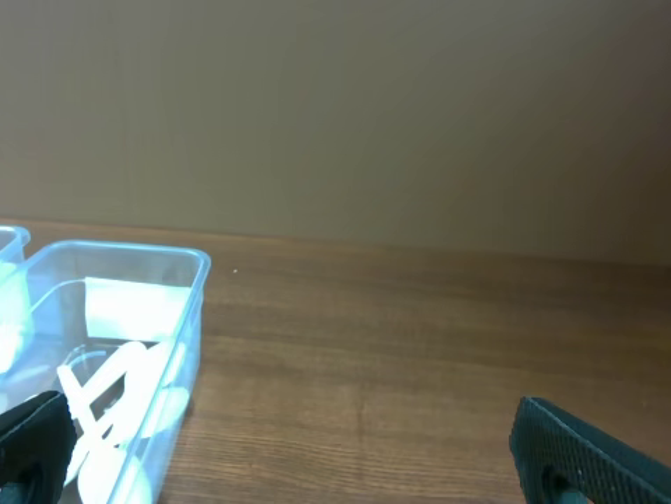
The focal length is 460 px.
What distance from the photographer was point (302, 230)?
0.637 meters

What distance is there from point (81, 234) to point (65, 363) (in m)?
0.269

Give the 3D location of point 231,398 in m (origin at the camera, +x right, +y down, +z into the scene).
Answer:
(-0.082, 0.115, 0.350)

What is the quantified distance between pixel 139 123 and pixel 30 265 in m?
0.288

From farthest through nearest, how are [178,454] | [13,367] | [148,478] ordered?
[13,367]
[178,454]
[148,478]

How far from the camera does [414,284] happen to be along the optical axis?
558 millimetres

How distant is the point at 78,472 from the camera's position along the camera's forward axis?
0.868 feet

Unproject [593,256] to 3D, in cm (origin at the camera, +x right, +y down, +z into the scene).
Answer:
(36.6, 0.7, 68.4)

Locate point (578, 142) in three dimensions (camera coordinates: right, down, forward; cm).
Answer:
(29.9, -13.7, 59.2)

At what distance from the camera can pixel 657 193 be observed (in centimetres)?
63.5

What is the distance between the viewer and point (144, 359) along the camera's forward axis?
35.7 centimetres

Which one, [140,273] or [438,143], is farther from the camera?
[438,143]

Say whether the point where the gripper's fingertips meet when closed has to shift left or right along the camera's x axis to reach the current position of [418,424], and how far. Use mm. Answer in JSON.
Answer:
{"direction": "right", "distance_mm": 72}

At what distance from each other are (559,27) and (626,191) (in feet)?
0.794

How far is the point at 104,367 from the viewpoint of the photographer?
338mm

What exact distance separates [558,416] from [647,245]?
0.714 metres

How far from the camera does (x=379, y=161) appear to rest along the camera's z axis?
590 millimetres

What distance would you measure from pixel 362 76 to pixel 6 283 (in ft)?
1.378

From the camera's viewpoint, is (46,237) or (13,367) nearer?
(13,367)

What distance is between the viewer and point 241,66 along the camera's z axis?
51.8 cm

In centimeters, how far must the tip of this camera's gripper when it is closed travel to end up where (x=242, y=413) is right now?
26.6

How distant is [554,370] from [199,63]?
19.41 inches

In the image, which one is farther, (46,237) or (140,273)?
(46,237)

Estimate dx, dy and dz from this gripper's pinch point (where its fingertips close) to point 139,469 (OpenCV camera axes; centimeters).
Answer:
(-9.3, 7.8, 13.1)

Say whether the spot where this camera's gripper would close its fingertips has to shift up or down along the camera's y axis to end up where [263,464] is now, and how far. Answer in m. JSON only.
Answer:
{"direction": "down", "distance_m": 0.108}

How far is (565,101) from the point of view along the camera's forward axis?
22.22 inches

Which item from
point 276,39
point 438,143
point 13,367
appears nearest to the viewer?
point 13,367
